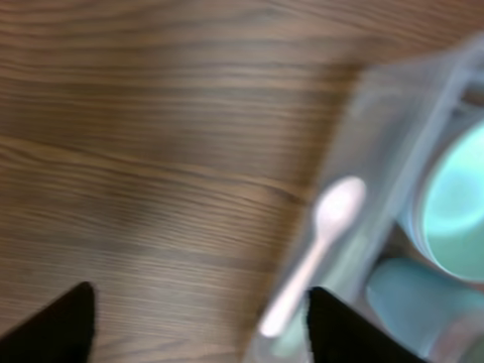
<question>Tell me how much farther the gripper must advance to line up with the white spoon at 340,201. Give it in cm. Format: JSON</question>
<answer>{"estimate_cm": 16.3}</answer>
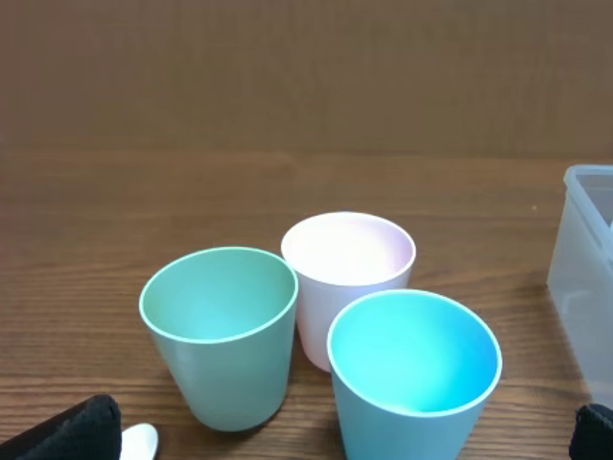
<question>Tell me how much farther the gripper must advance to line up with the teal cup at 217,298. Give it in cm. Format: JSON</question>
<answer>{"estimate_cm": 16.5}</answer>
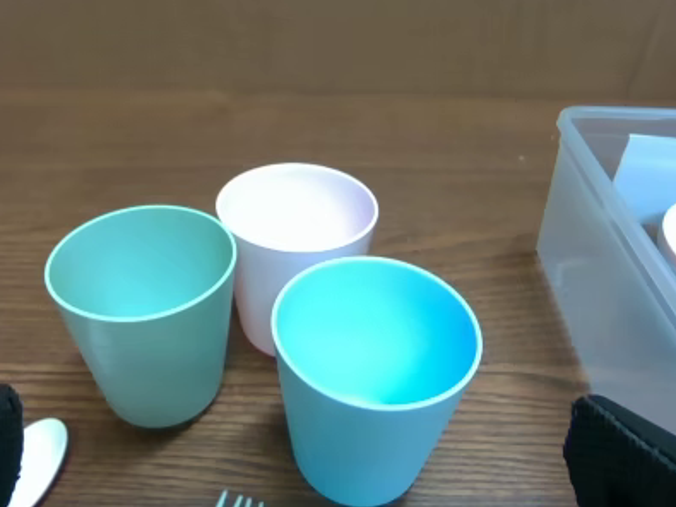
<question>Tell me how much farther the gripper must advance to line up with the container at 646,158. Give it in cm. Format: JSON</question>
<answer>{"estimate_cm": 24.5}</answer>
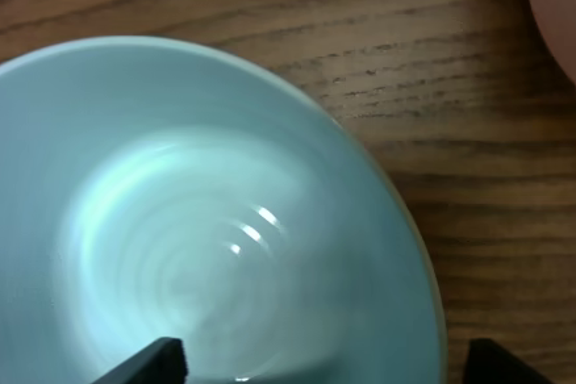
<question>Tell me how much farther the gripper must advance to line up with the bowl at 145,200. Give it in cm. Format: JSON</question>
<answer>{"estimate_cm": 4.1}</answer>
